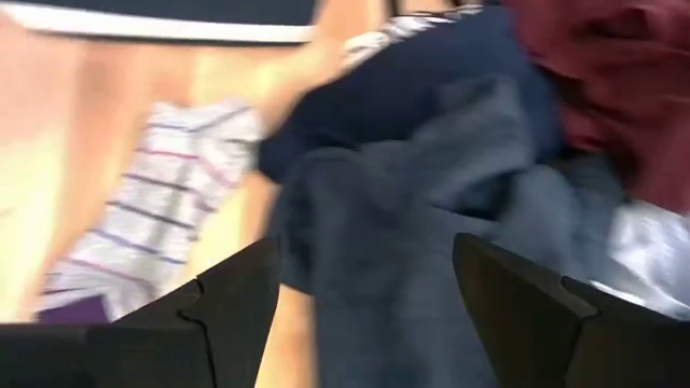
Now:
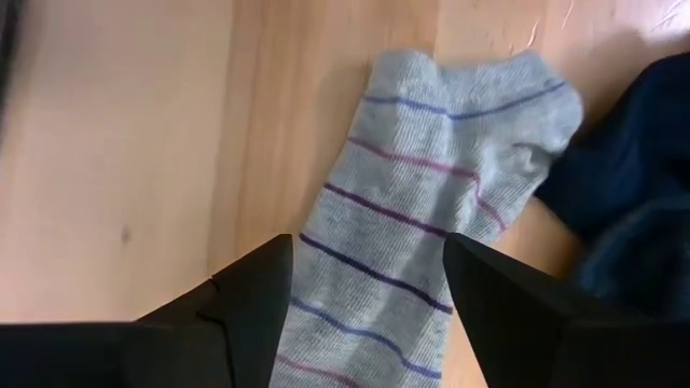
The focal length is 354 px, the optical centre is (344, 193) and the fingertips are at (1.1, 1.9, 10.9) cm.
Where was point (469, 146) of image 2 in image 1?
[195, 144]
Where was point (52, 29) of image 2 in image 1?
out of view
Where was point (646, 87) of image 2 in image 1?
[301, 105]
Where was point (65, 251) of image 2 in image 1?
out of view
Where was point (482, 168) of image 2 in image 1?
[205, 154]
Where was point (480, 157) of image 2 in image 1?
[202, 149]
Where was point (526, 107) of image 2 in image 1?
[228, 121]
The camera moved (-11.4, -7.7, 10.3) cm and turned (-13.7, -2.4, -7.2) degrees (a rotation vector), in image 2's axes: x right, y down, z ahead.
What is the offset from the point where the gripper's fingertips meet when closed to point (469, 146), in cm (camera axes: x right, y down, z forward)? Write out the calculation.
Match in image 1: (195, 144)
Lens distortion: small
With the camera's turn undone = (195, 144) rotated by (13.7, 2.4, 7.2) degrees = (215, 36)
Parallax in x = 215 - 469 = -254 px
Pixels from centre = 215 - 344 = -129 px
Depth = (focal length * move right - pixels from centre * move ahead) / parallax = (354 * (-11.4) - (-129) * 10.3) / (-254) = (-4035.6 - (-1328.7)) / (-254) = -2706.9 / (-254) = 10.7 cm
Right of the camera = (x - centre x) * depth / focal length = (469 - 344) * 10.7 / 354 = 3.8 cm
Down from the camera = (y - centre y) * depth / focal length = (146 - 193) * 10.7 / 354 = -1.4 cm
From the fingertips = (right, down, depth) - fingertips = (3.8, -1.4, 10.7) - (1.1, 1.9, 10.9) = (2.7, -3.3, -0.2) cm
Is that point where the fingertips would close? no
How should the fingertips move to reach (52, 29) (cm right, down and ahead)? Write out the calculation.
Match in image 1: out of view, so can't triangulate
Depth ≈ 10.9 cm
Right of the camera = (x - centre x) * depth / focal length = (52 - 344) * 10.9 / 354 = -9.0 cm
Down from the camera = (y - centre y) * depth / focal length = (29 - 193) * 10.9 / 354 = -5.0 cm
From the fingertips = (right, down, depth) - fingertips = (-9.0, -5.0, 10.9) - (1.1, 1.9, 10.9) = (-10.1, -6.9, 0.0) cm
Is that point where the fingertips would close? no
